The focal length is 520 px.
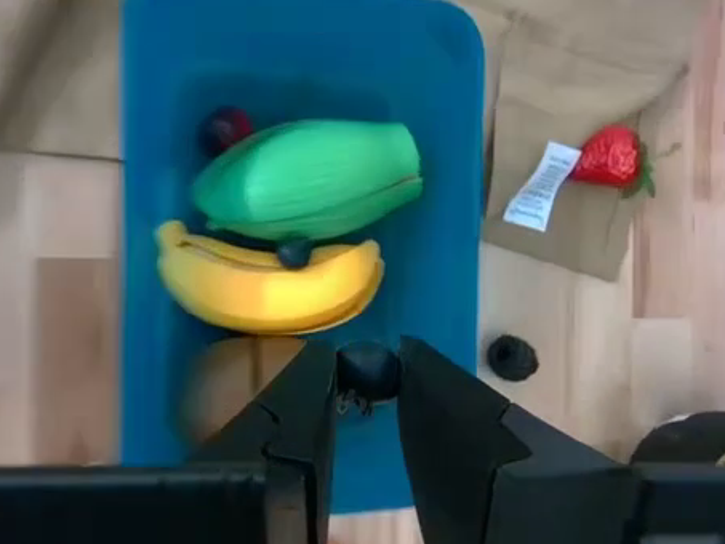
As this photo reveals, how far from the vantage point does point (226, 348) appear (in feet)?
0.654

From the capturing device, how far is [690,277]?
316mm

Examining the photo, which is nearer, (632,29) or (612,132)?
(612,132)

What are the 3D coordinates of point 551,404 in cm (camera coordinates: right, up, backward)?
(10.1, -7.1, -28.6)

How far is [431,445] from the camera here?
0.081 m

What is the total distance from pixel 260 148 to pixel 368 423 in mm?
120

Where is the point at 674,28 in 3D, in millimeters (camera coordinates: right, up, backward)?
(176, 138, -304)

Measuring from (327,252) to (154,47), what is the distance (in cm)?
10.0

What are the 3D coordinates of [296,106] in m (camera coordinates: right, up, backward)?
(-0.031, 0.077, -0.239)

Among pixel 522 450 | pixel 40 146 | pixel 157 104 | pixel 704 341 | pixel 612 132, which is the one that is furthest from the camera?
pixel 704 341

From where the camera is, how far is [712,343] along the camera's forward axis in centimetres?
32.4

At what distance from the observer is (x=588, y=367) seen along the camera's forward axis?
0.294 meters

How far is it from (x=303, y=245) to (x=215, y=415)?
73 millimetres

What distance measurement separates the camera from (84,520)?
0.112 feet

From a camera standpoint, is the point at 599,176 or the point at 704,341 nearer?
the point at 599,176

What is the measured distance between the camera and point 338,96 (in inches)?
9.26

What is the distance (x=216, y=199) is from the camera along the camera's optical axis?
200 millimetres

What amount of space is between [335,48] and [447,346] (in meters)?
0.128

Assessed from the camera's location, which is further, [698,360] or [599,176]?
[698,360]

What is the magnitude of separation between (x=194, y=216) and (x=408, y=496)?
142 mm

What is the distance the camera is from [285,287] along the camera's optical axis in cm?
20.6

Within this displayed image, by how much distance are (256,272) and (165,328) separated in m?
0.048

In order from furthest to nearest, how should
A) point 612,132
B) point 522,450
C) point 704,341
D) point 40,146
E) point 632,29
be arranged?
1. point 704,341
2. point 632,29
3. point 612,132
4. point 40,146
5. point 522,450
